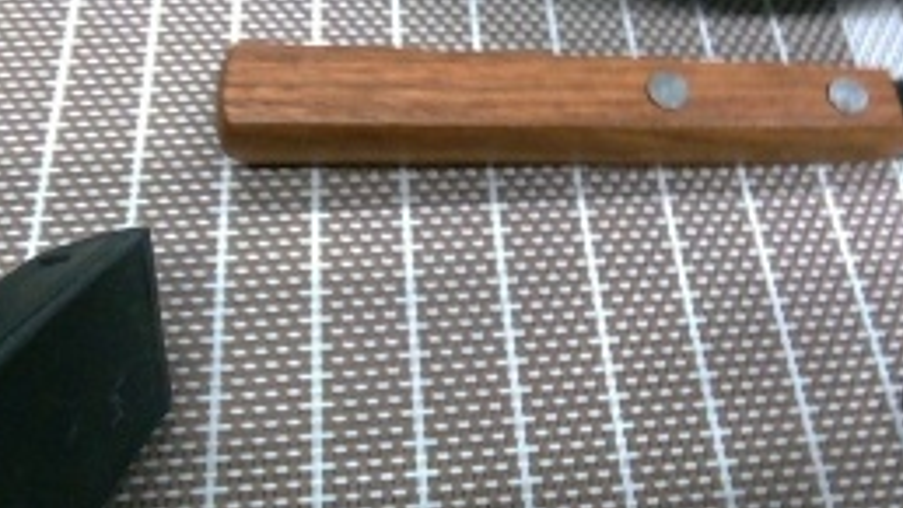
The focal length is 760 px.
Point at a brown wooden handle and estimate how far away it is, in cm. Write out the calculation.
Location: (327, 103)
Endpoints: (218, 103), (897, 103)
Span in pixels = 897 - 218 = 679 px
Actual span ~ 9.7 cm
Depth = focal length * actual span / span in pixels = 760 * 9.7 / 679 = 10.9 cm
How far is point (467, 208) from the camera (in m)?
0.111
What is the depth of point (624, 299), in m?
0.106
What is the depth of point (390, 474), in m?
0.095
